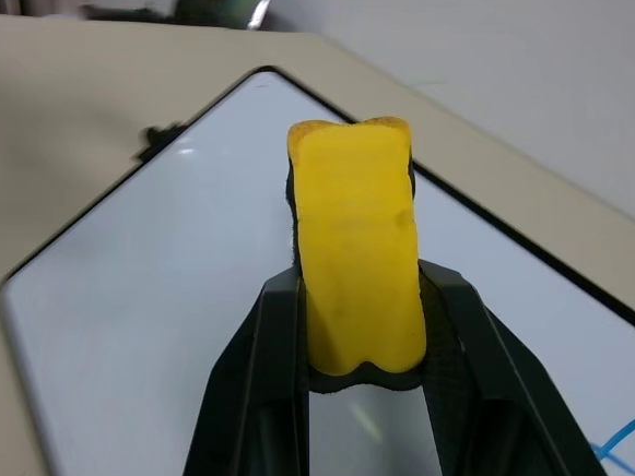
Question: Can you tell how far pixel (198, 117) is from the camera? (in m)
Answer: 0.26 m

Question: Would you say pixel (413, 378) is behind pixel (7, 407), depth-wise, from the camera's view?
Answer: no

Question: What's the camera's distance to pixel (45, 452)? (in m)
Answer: 0.18 m

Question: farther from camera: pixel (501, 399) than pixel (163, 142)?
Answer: no

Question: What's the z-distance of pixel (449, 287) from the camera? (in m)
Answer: 0.08 m

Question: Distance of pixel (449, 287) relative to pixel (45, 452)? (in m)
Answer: 0.19 m

